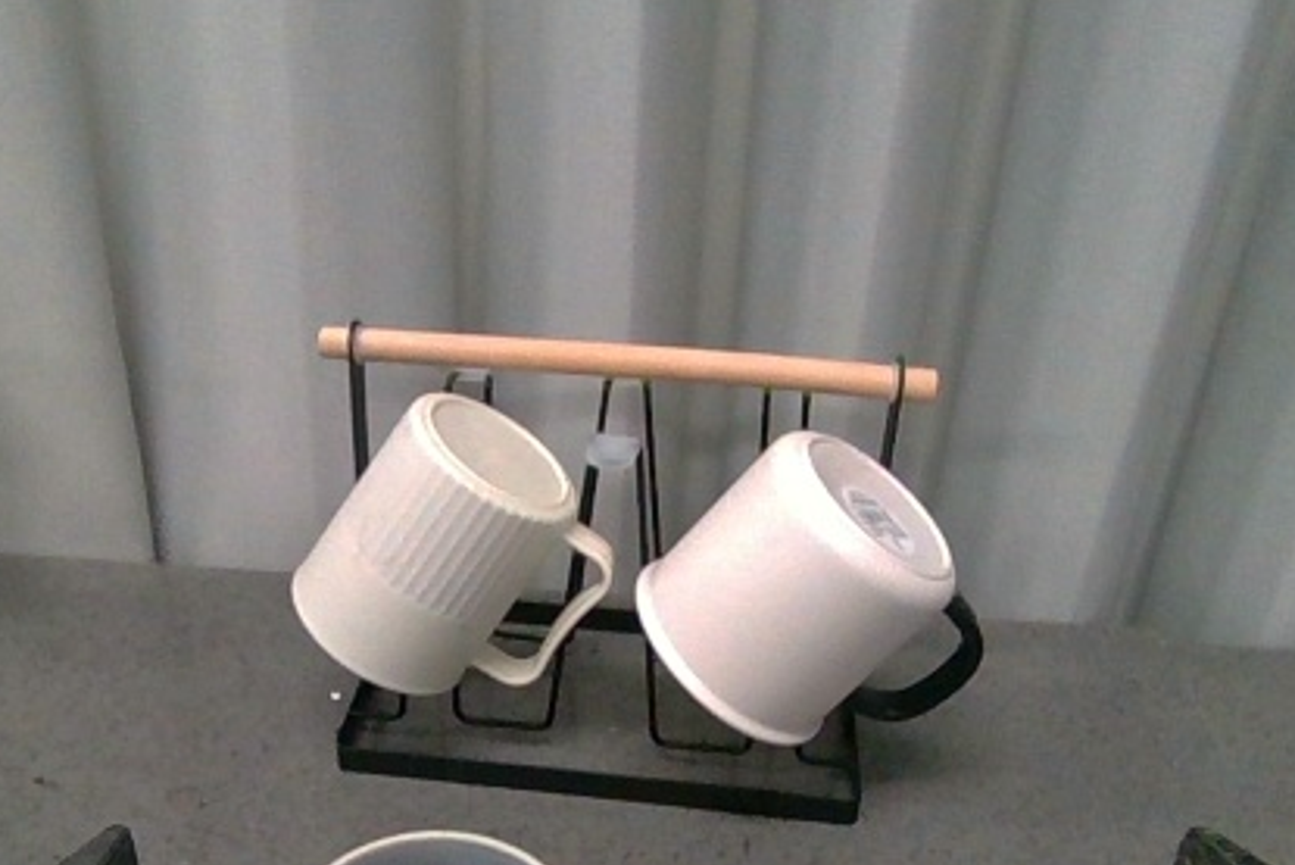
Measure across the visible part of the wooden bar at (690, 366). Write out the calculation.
True size ≈ 24.8 cm
Endpoints: (320, 339), (936, 384)
Size in pixels = √((936 - 320)² + (384 - 339)²) = 618 px
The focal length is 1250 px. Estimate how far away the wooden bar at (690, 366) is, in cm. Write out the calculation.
Depth = focal length · true size / size in pixels = 1250 · 24.8 / 618 = 50.2 cm
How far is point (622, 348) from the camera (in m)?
0.503
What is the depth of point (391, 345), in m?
0.512
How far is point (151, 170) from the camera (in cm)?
61.1
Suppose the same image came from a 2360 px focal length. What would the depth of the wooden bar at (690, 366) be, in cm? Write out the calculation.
Depth = focal length · true size / size in pixels = 2360 · 24.8 / 618 = 94.7 cm
